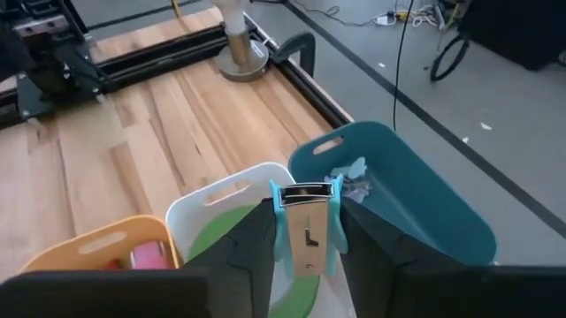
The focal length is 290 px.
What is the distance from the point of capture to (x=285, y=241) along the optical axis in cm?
9.9

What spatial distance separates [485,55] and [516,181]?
102.3 cm

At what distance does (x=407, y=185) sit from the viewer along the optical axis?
1.181 ft

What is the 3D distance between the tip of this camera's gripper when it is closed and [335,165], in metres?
0.285

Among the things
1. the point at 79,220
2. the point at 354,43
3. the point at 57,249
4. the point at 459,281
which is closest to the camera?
the point at 459,281

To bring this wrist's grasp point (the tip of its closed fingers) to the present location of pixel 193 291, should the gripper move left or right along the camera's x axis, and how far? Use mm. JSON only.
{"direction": "left", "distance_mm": 21}

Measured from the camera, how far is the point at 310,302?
0.793ft

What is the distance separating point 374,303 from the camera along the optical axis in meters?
0.073

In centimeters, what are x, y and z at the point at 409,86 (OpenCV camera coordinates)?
(78.6, -45.3, 173.4)

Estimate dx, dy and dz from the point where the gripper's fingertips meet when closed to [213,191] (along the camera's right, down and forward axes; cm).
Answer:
(-8.3, 1.5, 20.1)

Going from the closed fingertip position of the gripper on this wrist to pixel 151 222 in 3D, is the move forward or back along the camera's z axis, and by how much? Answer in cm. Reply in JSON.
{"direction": "forward", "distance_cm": 18.1}

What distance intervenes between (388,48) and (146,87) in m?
1.892

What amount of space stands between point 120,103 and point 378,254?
0.540 m

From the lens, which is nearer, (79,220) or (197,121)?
(79,220)

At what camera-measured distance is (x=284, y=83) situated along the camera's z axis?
1.718 feet

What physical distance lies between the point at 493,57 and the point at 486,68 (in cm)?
13.8

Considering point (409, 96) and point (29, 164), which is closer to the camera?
point (29, 164)

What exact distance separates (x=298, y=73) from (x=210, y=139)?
0.200m

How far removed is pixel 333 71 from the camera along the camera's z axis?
1848mm

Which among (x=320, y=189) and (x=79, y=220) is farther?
(x=79, y=220)

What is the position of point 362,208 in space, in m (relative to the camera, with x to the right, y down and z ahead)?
(0.027, 0.016, 0.095)

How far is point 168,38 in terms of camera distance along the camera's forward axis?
23.92 inches

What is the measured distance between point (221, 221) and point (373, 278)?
0.755ft

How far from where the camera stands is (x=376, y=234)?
0.245 feet

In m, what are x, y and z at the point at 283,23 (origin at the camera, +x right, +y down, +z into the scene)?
(0.023, -1.055, 2.195)

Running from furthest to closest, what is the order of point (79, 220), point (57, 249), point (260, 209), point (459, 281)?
point (79, 220), point (57, 249), point (260, 209), point (459, 281)

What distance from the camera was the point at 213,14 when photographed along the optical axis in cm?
65.6
